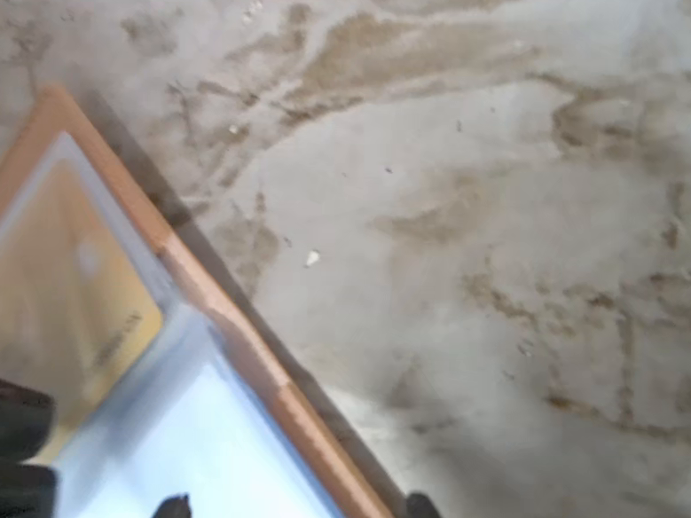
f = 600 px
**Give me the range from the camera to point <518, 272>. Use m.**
0.120m

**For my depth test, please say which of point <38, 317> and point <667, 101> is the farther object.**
Point <38, 317>

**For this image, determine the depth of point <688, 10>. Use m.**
0.107m

